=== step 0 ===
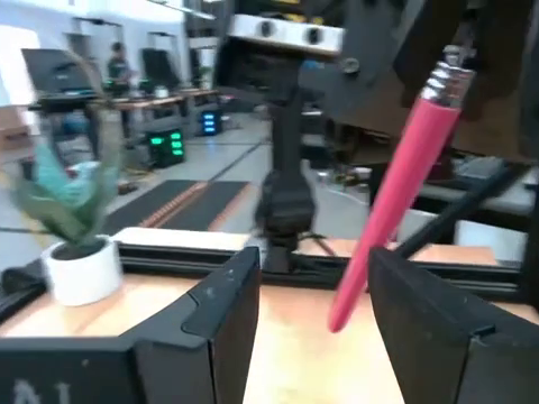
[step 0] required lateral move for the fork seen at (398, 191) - Right
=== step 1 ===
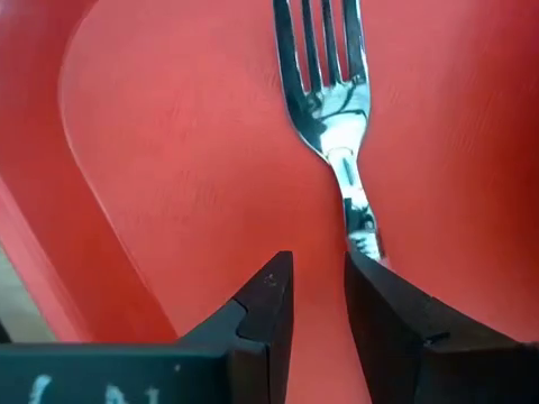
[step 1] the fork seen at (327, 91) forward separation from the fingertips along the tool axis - 3 cm
